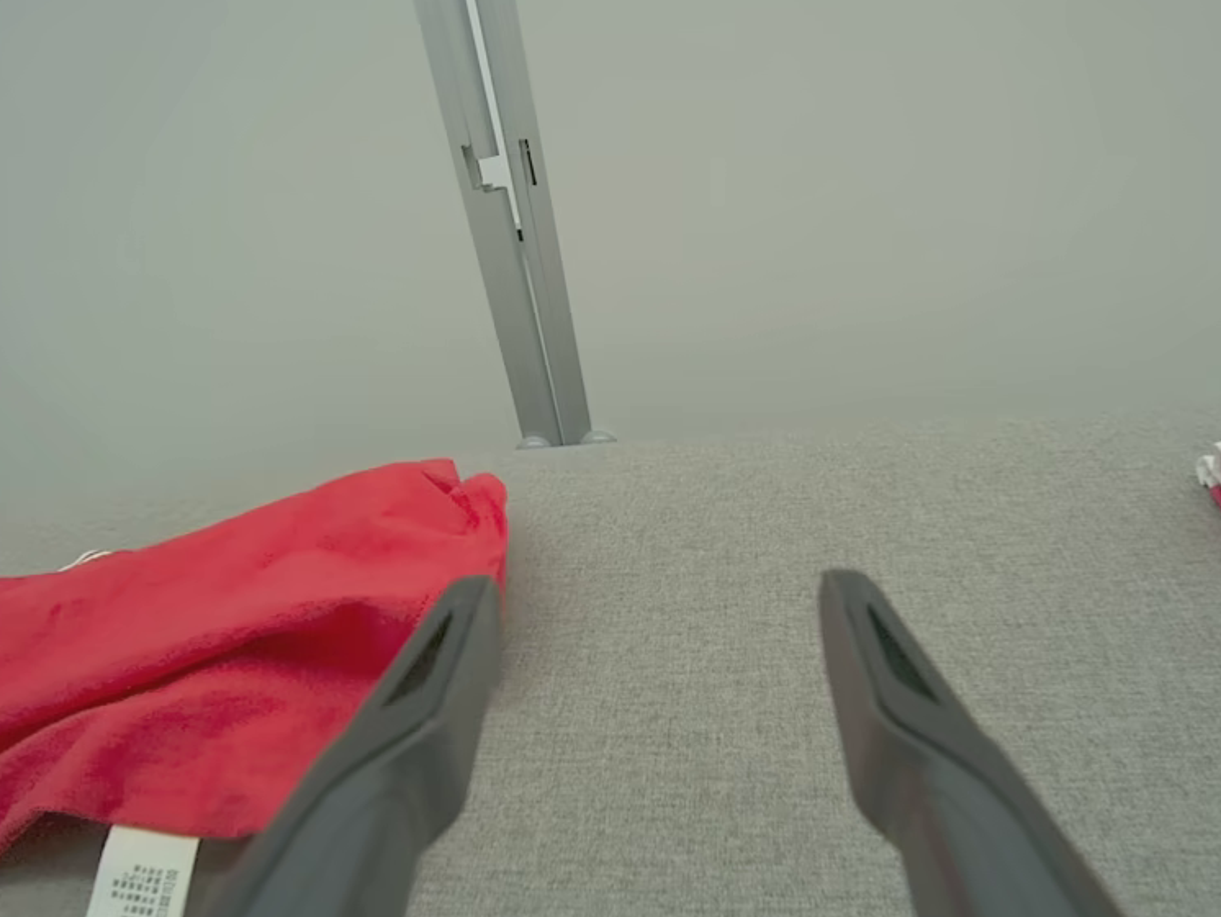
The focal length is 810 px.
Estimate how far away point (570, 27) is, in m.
0.612
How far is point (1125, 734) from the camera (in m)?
0.226
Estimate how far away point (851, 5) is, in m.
0.580
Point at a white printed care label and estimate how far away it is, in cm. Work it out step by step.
Pixel: (146, 865)
Edges: (95, 881), (185, 901)
Apparent size = √((185 - 95)² + (901 - 881)²) = 92 px
Physical size ≈ 2.6 cm
Distance from the camera = focal length · physical size / apparent size = 810 · 2.6 / 92 = 22.9 cm
